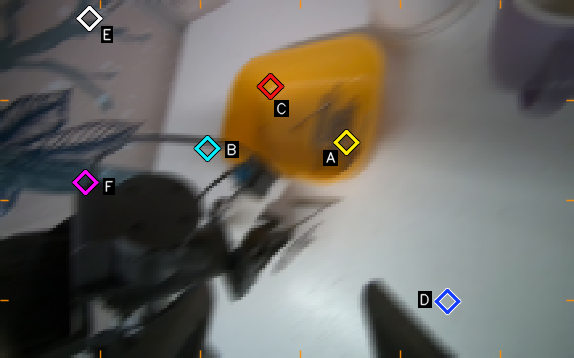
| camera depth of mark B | 470 millimetres |
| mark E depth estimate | 496 millimetres |
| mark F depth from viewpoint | 542 millimetres |
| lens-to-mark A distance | 279 millimetres |
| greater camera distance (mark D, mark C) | mark C |
